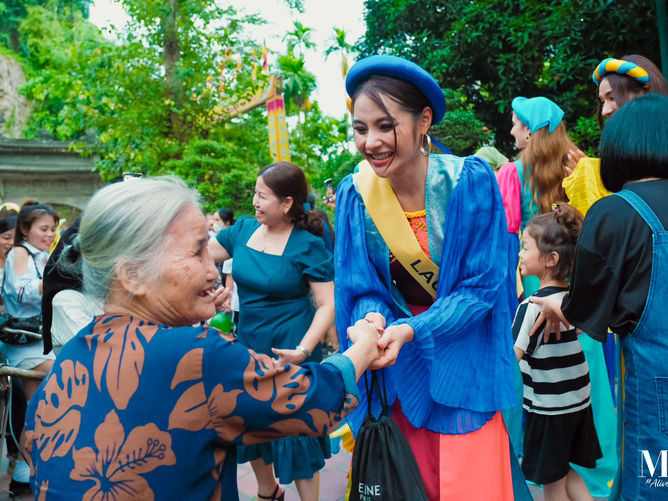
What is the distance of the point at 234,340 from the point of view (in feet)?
4.59

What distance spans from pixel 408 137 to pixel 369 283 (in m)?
0.55

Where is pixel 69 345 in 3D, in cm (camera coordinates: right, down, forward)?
(-66, 24, 144)

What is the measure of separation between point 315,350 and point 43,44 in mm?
27974

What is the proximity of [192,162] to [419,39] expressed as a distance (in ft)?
16.0

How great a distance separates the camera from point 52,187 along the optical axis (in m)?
23.3

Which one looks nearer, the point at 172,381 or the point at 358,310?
the point at 172,381

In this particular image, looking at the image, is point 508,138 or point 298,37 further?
point 298,37

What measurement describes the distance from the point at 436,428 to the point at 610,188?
1.01 m

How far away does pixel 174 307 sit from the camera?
1.45 meters

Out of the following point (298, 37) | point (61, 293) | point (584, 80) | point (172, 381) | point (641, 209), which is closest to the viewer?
point (172, 381)

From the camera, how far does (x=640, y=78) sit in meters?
2.63

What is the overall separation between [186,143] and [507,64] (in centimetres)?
638

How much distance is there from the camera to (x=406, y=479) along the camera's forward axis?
5.42 ft

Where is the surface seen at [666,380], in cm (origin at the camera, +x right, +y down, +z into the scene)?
(96, 38, 162)

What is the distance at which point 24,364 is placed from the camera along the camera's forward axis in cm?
378

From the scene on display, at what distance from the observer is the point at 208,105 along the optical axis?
37.8 feet

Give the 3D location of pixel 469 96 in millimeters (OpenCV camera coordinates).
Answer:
(2584, -2936, 10809)

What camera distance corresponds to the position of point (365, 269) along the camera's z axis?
210 cm

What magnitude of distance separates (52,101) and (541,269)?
23962 millimetres

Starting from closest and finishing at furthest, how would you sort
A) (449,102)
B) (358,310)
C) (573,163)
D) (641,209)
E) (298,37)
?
(641,209), (358,310), (573,163), (449,102), (298,37)

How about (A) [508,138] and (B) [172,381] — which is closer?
(B) [172,381]

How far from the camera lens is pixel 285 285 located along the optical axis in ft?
10.3
